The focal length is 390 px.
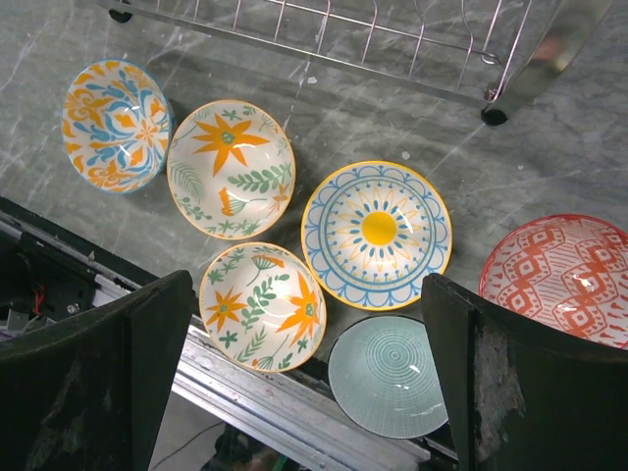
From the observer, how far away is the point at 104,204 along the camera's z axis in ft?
1.430

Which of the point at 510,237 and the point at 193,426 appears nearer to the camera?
the point at 510,237

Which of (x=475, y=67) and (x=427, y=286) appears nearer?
(x=427, y=286)

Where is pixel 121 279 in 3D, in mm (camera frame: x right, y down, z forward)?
(-234, 54, 447)

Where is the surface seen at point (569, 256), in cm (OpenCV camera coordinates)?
(20.8, 2.0, 32.0)

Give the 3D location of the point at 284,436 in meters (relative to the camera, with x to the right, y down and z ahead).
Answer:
(-0.041, 0.226, 0.425)

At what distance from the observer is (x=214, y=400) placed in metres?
0.439

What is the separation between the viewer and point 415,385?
1.199 ft

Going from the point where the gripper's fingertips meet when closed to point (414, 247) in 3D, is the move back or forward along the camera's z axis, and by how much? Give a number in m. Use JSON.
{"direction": "forward", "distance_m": 0.198}

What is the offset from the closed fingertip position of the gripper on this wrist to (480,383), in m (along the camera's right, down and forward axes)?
(0.042, 0.020, -0.056)

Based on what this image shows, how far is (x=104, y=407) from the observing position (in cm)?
8.9

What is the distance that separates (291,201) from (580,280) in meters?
0.264

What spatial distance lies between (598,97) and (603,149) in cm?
4.3

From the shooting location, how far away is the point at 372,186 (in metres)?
0.343

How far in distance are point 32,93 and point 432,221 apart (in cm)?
46.2

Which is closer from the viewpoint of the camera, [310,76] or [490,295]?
[490,295]

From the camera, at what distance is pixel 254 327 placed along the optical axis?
39.3cm

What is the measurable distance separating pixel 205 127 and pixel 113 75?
0.345 ft

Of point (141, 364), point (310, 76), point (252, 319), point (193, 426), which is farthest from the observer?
point (193, 426)

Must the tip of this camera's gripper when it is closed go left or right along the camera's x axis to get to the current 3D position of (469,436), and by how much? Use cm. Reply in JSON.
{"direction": "right", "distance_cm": 4.3}

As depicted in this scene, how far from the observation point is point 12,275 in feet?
1.413

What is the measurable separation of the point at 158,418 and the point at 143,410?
1.2 centimetres

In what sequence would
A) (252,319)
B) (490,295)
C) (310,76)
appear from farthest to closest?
(252,319) > (310,76) > (490,295)

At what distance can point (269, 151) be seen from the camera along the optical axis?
1.205ft

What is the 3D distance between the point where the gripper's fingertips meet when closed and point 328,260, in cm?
19.6

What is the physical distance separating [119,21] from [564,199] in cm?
46.5

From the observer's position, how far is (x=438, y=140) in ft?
1.130
